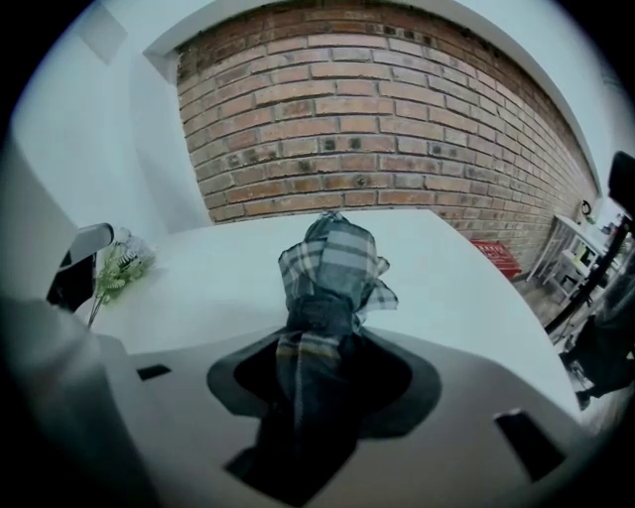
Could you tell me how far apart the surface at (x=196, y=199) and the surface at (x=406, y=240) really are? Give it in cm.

Roughly 68.3 cm

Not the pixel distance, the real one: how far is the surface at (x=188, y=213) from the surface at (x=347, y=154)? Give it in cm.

Roughly 58.8 cm

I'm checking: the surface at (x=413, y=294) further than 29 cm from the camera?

No

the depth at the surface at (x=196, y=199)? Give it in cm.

Roughly 45.5 cm

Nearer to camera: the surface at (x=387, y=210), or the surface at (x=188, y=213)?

The surface at (x=387, y=210)

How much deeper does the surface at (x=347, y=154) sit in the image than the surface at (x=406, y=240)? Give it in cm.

Roughly 19.6 cm

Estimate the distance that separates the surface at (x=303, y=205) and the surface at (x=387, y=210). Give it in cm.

Roughly 29.8 cm

